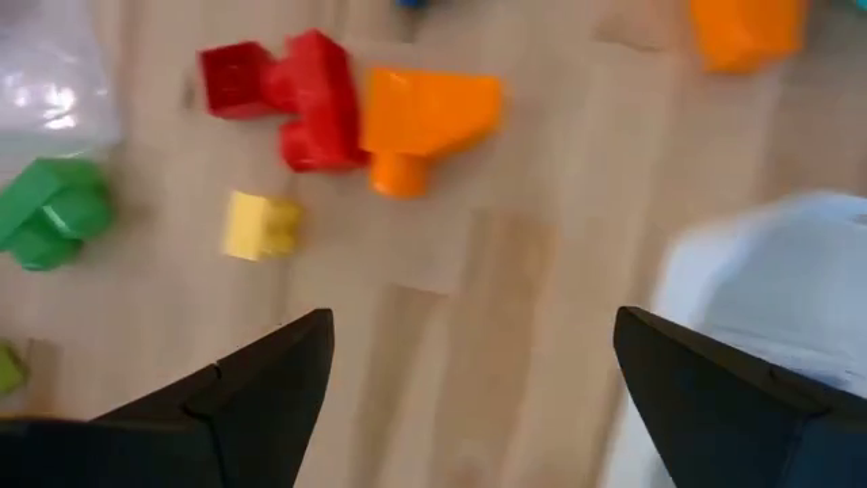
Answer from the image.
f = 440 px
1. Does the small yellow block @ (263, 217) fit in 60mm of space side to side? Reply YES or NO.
YES
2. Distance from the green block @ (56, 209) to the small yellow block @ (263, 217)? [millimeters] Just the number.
122
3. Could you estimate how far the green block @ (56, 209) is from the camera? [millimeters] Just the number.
236
